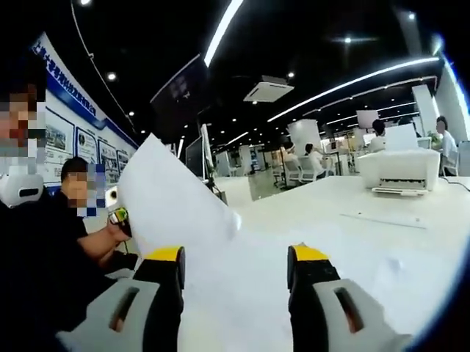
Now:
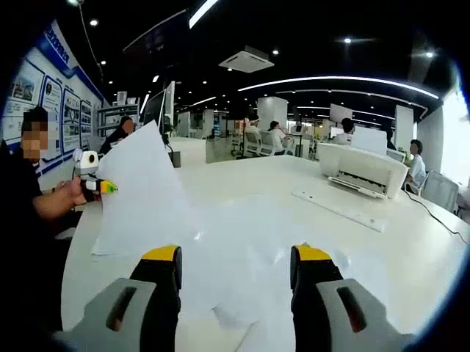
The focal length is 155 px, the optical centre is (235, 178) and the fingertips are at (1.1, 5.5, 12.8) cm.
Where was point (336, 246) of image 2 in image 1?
[389, 255]
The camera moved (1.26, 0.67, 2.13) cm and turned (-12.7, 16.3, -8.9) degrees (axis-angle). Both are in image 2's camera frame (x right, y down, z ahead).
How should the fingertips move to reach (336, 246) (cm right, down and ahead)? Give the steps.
In image 1: (389, 255)
Lens distortion: too large to triangulate
Estimated depth ≈ 20.8 cm
Right of the camera ≈ 17.6 cm
Down from the camera ≈ 12.0 cm
From the fingertips = (right, down, depth) - fingertips = (17.6, 12.0, 20.8) - (1.1, 5.5, 12.8) = (16.5, 6.5, 8.0) cm
Between the fingers? no
